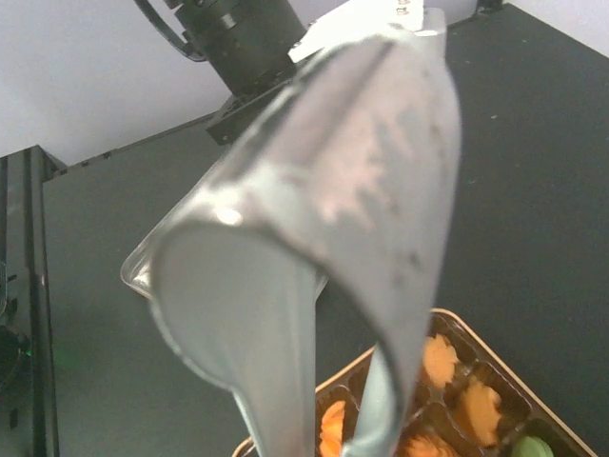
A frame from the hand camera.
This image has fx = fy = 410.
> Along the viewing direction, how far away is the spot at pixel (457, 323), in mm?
around 280 millimeters
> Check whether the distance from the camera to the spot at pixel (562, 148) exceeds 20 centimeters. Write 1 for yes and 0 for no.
1
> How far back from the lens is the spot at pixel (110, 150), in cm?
around 54.8 centimeters
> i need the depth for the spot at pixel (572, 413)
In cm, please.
around 28.6 centimeters
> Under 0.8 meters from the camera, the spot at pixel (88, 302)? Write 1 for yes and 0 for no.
1
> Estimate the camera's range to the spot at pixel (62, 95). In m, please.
around 0.516 meters
